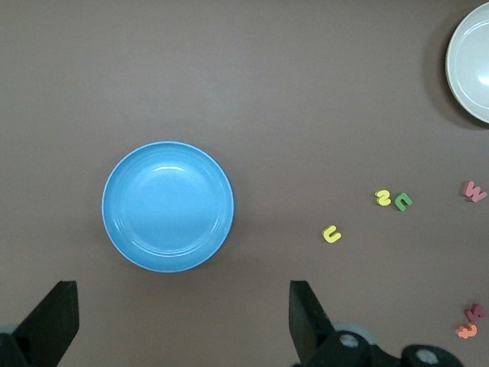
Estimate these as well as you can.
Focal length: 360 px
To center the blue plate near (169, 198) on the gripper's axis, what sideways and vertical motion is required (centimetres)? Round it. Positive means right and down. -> (-5, 4)
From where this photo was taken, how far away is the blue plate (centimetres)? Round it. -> 55
